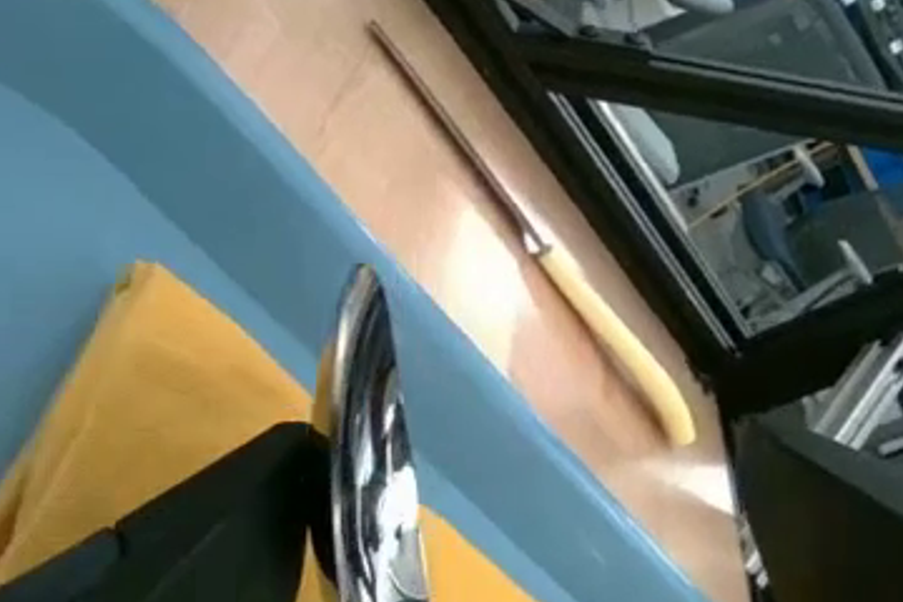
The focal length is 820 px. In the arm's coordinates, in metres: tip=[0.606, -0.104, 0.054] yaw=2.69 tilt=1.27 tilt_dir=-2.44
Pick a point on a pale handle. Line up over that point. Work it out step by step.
Pale handle: pixel (645, 372)
Where the gripper would land: (206, 559)
Offset right in the picture ≈ 0.191 m
Offset up in the picture ≈ 0.144 m
Picture right, in the arm's axes = (cos(yaw), sin(yaw)) = (cos(2.69), sin(2.69)) = (-0.900, 0.436)
Picture up, in the arm's axes = (-sin(yaw), cos(yaw)) = (-0.436, -0.900)
Move = offset right × picture right + offset up × picture up = 0.191 × (-0.900, 0.436) + 0.144 × (-0.436, -0.900) = (-0.235, -0.046) m
Target = tip + move = (0.606, -0.104) + (-0.235, -0.046) = (0.371, -0.150) m
Distance to move = √((-0.235)² + (-0.046)²) = 0.239 m
Lined up before the move (within 0.02 m)? 0.239 ≥ 0.02, so no
